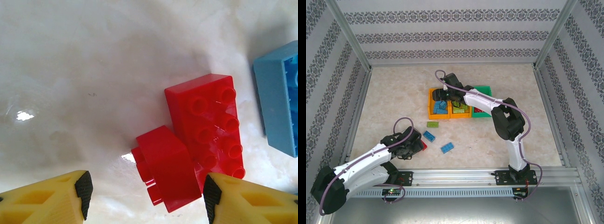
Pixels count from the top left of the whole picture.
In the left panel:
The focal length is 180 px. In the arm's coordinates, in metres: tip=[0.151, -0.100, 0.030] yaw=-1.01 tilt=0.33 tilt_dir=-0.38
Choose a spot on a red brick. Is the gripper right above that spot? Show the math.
Red brick: pixel (205, 121)
Going straight down, the gripper lands at: (147, 180)
Offset right in the picture ≈ 0.031 m
Offset up in the picture ≈ 0.029 m
Picture right, in the arm's axes = (cos(yaw), sin(yaw)) = (cos(-1.01), sin(-1.01)) = (0.532, -0.847)
Picture up, in the arm's axes = (-sin(yaw), cos(yaw)) = (0.847, 0.532)
Move = offset right × picture right + offset up × picture up = 0.031 × (0.532, -0.847) + 0.029 × (0.847, 0.532) = (0.041, -0.011) m
Target = tip + move = (0.151, -0.100) + (0.041, -0.011) = (0.192, -0.111) m
Length of the move = √(0.041² + (-0.011)²) = 0.042 m
Lined up (within 0.02 m)? 0.042 ≥ 0.02, so no
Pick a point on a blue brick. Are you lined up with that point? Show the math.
Blue brick: pixel (279, 103)
Going straight down, the gripper lands at: (147, 180)
Offset right in the picture ≈ 0.079 m
Offset up in the picture ≈ 0.037 m
Picture right, in the arm's axes = (cos(yaw), sin(yaw)) = (cos(-1.01), sin(-1.01)) = (0.532, -0.847)
Picture up, in the arm's axes = (-sin(yaw), cos(yaw)) = (0.847, 0.532)
Move = offset right × picture right + offset up × picture up = 0.079 × (0.532, -0.847) + 0.037 × (0.847, 0.532) = (0.073, -0.047) m
Target = tip + move = (0.151, -0.100) + (0.073, -0.047) = (0.224, -0.147) m
Length of the move = √(0.073² + (-0.047)²) = 0.087 m
Lined up (within 0.02 m)? 0.087 ≥ 0.02, so no
